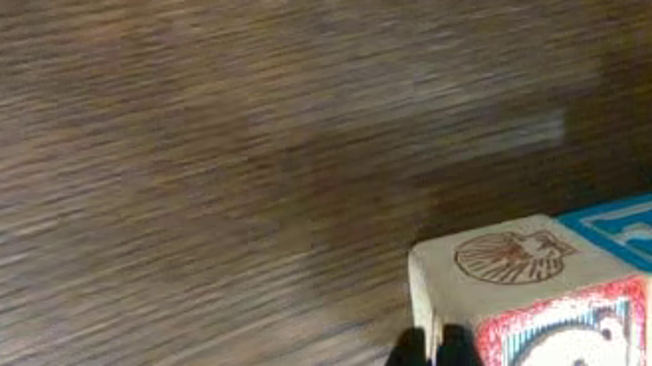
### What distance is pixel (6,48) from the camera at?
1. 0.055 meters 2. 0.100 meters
2.

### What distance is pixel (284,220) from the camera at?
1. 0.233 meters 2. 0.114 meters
2.

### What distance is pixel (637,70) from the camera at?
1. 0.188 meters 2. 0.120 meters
2.

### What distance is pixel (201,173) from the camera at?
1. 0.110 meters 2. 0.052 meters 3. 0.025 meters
1.

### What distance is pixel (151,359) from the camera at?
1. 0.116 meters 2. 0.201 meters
1.

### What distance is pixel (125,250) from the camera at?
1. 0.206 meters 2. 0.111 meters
2.

